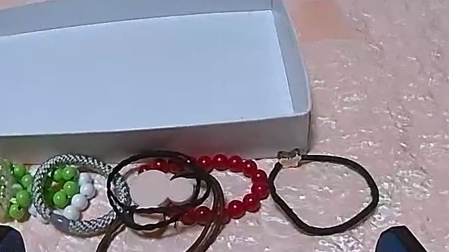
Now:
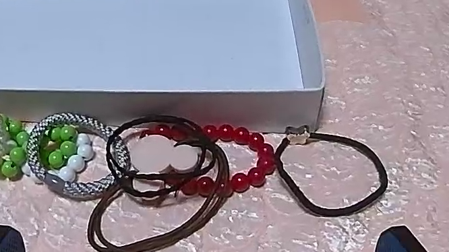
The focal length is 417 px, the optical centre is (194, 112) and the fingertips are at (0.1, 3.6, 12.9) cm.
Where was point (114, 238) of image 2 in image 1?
out of view
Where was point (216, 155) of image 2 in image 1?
[210, 184]
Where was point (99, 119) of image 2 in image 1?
[98, 158]
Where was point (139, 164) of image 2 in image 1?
[138, 198]
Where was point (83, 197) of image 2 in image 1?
[88, 234]
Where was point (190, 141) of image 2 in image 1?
[185, 173]
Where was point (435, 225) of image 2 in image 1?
[429, 234]
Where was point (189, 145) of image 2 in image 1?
[185, 177]
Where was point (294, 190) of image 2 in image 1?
[288, 212]
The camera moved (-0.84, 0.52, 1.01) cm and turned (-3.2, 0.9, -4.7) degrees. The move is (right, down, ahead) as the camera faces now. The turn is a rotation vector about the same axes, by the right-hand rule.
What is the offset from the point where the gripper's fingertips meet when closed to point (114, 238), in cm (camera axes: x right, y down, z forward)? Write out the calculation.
Match in image 1: out of view, so can't triangulate
Depth ≈ 19.3 cm
Right of the camera ≈ -3.9 cm
Down from the camera ≈ 6.1 cm
Offset = (right, down, depth) - fingertips = (-3.9, 6.1, 19.3) - (0.1, 3.6, 12.9) = (-4.0, 2.5, 6.4) cm
Is that point where the fingertips would close? no
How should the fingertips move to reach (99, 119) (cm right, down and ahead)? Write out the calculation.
Match in image 1: (98, 158)
Lens distortion: small
With the camera's turn undone = (98, 158) rotated by (3.2, -0.9, 4.7) degrees = (89, 126)
Parallax in x = 89 - 99 = -10 px
Pixels from centre = 89 - 194 = -105 px
Depth = (focal length · move right - pixels from centre · move ahead) / parallax = (417 · (-0.84) - (-105) · 1.01) / (-10) = (-350.28 - (-106.05)) / (-10) = -244.23 / (-10) = 24.4 cm
Right of the camera = (x - centre x) · depth / focal length = (99 - 194) · 24.4 / 417 = -5.6 cm
Down from the camera = (y - centre y) · depth / focal length = (119 - 112) · 24.4 / 417 = 0.4 cm
Offset = (right, down, depth) - fingertips = (-5.6, 0.4, 24.4) - (0.1, 3.6, 12.9) = (-5.7, -3.2, 11.5) cm
Is that point where the fingertips would close? no
